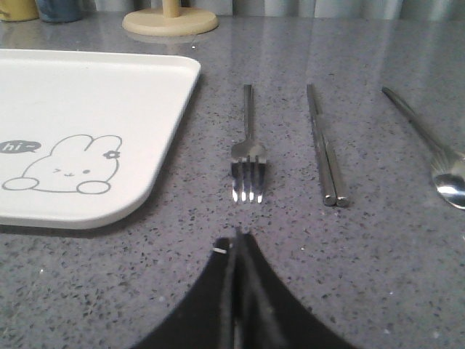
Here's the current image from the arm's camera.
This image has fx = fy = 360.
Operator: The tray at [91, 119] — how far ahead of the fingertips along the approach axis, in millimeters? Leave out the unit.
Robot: 195
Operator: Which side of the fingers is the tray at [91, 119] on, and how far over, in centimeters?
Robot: left 12.0
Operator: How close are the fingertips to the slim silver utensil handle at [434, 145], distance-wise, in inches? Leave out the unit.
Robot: 8.8
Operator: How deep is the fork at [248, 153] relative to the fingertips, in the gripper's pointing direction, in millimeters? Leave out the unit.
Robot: 133
